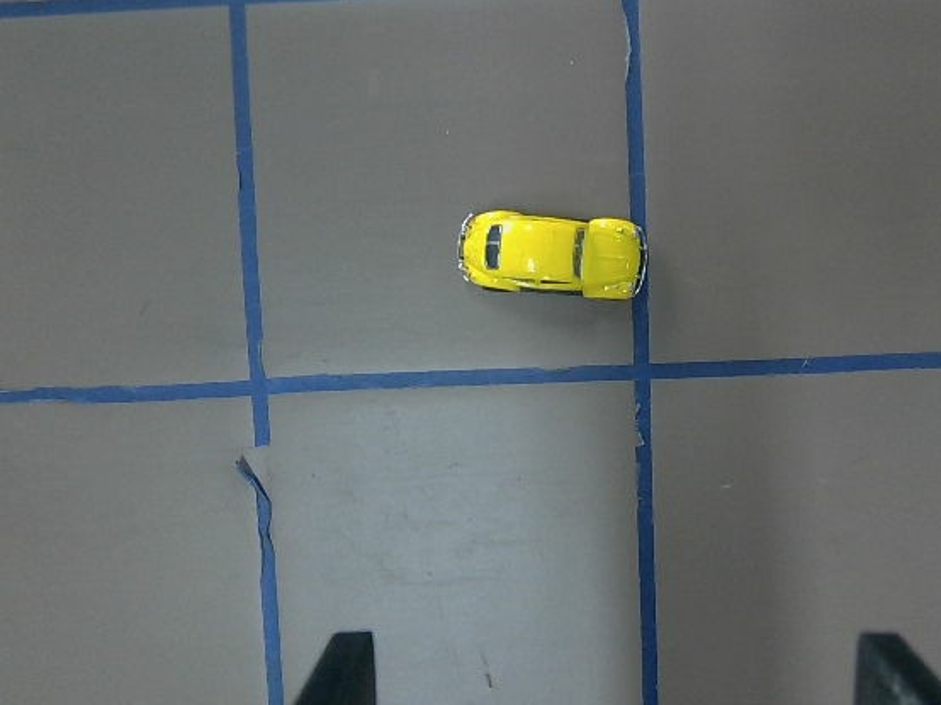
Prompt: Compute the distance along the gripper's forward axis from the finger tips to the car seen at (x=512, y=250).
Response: about 30.3 cm

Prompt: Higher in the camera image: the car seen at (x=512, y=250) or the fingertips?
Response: the car seen at (x=512, y=250)

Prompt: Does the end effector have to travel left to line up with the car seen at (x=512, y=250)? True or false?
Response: true

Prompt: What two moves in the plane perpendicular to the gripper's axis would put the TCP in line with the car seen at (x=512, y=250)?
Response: 3.3 cm left and 9.4 cm up

